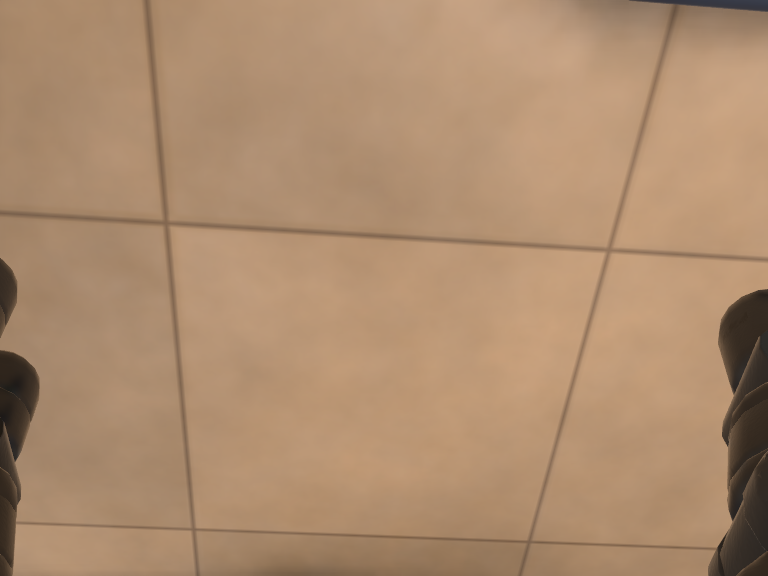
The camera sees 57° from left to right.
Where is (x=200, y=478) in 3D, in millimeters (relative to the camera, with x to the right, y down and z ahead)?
(-163, 169, 634)

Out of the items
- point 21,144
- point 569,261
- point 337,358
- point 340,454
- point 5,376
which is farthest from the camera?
point 340,454

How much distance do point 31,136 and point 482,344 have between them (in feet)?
1.16

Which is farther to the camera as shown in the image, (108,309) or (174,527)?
(174,527)

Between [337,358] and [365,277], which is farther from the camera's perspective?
[337,358]

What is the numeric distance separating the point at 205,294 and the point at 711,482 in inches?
18.81

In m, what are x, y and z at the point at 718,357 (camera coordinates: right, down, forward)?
(0.269, 0.056, 0.574)

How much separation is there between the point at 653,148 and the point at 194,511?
1.628 ft

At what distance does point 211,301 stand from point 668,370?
1.207ft

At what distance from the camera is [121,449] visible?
0.61m

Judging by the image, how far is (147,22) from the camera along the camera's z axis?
433mm

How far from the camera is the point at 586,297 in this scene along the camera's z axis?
542 mm

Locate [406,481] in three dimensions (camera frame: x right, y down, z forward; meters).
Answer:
(0.020, 0.174, 0.640)

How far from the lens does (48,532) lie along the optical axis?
2.187ft

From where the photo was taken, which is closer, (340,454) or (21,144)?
(21,144)

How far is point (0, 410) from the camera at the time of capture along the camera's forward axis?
0.421 ft

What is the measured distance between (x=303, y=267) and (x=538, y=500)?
0.32 metres

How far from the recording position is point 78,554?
0.68 metres

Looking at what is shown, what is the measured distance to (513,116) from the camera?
1.534 feet

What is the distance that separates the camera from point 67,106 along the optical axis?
0.46 meters

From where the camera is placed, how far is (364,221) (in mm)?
505

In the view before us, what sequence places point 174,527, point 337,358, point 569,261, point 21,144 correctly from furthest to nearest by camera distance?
point 174,527 → point 337,358 → point 569,261 → point 21,144

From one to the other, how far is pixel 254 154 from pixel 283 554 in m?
0.41
